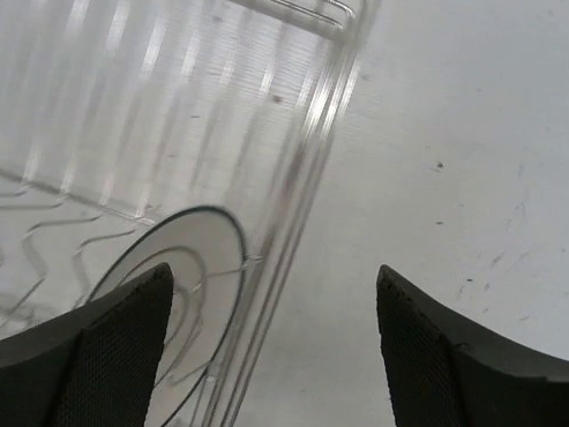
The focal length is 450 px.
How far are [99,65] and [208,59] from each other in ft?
0.283

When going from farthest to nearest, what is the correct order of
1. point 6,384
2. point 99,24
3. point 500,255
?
point 500,255
point 99,24
point 6,384

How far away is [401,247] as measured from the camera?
38.4 centimetres

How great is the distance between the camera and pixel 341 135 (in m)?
0.372

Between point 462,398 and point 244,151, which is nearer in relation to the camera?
point 462,398

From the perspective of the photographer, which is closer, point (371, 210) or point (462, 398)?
point (462, 398)

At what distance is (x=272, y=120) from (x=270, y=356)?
20.1 cm

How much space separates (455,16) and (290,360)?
0.318 meters

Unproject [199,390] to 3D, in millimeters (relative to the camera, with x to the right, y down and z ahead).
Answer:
(-75, 155, 393)

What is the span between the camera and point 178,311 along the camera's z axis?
0.382 meters

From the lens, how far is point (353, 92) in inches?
14.53

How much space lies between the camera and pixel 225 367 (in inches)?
15.37

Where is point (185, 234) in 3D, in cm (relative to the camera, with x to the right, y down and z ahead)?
(-8.2, 1.8, 37.7)

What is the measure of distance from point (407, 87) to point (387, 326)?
11.30 inches

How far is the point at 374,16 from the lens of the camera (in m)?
0.362

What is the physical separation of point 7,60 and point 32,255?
15.7 cm

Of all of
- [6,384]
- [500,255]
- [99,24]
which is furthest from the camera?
[500,255]

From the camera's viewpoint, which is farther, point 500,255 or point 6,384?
point 500,255

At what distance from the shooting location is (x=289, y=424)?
0.399m

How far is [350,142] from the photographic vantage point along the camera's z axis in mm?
373

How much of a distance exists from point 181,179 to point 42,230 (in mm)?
123

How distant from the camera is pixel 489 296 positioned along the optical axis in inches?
15.37

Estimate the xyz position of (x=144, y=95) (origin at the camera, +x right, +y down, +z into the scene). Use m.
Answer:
(-0.112, -0.095, 0.365)
